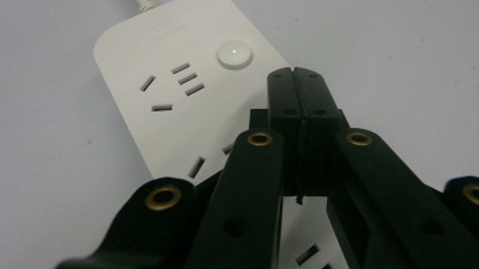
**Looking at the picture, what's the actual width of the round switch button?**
The width across the round switch button works out to 15 millimeters.

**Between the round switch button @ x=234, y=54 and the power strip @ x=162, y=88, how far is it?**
distance from the power strip to the round switch button is roughly 33 millimeters

